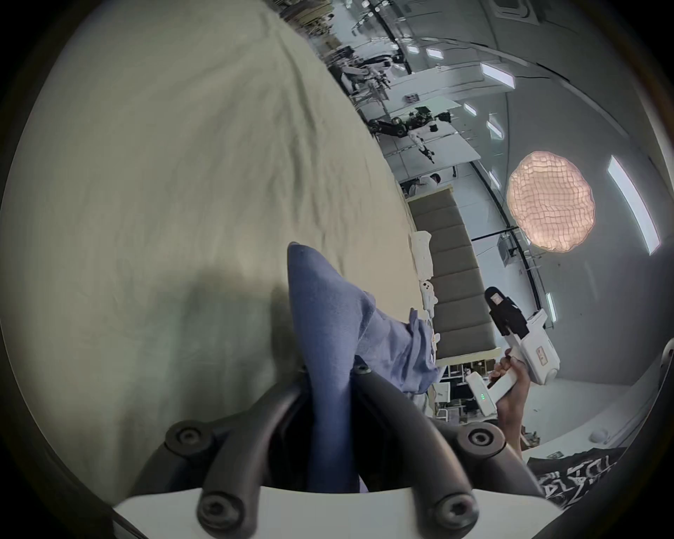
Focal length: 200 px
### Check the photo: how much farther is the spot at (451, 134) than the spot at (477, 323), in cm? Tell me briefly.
175 cm, approximately.

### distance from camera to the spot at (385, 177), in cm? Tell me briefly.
Somewhere near 76 cm.

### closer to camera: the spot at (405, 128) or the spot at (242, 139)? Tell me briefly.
The spot at (242, 139), by the look of it.

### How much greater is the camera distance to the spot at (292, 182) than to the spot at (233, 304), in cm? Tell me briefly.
Around 7 cm, I think.

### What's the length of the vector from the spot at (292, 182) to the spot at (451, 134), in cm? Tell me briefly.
roughly 405 cm

